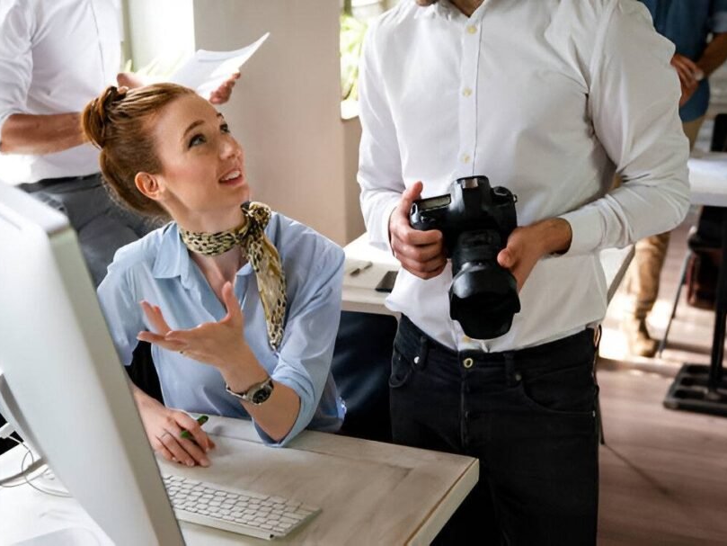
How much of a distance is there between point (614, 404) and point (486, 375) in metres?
2.04

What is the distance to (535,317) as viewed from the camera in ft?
4.74

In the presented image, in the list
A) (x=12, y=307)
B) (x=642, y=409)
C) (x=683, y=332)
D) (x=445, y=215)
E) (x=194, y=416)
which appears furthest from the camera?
(x=683, y=332)

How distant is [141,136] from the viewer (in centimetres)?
164

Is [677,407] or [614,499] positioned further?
[677,407]

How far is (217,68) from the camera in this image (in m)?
2.01

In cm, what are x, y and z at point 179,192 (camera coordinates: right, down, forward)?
(-31, -14, 161)

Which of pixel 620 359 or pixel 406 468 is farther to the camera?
pixel 620 359

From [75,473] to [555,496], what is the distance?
0.84m

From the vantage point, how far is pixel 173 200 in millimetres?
1621

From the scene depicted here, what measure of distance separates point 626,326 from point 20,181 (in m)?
2.50

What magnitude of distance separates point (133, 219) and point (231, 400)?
3.34 ft

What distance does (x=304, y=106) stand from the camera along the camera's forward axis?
3.70 m

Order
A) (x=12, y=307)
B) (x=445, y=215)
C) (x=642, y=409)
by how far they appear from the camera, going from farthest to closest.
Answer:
1. (x=642, y=409)
2. (x=445, y=215)
3. (x=12, y=307)

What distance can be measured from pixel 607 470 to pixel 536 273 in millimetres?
1673

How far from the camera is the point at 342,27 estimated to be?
4.26 m

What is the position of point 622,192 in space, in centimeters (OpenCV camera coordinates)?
(38, -12, 142)

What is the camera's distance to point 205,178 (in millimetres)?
1599

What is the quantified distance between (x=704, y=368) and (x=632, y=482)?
964 mm

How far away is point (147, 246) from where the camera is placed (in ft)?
5.37

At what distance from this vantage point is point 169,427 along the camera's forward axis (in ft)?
4.69

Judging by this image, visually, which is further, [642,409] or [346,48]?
[346,48]

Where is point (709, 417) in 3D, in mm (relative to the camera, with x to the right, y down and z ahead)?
(1183, 495, 3285)
